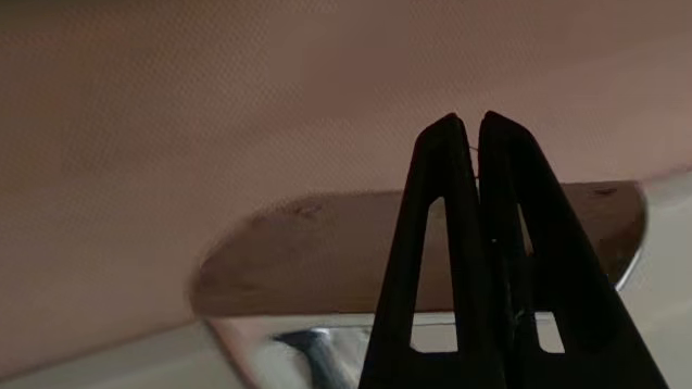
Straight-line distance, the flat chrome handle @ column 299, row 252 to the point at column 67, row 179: 7.1 cm.
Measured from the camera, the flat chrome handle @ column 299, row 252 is 16.1 cm away.
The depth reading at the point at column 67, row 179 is 19.1 cm.
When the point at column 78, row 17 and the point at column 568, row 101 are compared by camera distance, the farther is the point at column 568, row 101.
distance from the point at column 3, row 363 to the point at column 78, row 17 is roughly 11.6 cm
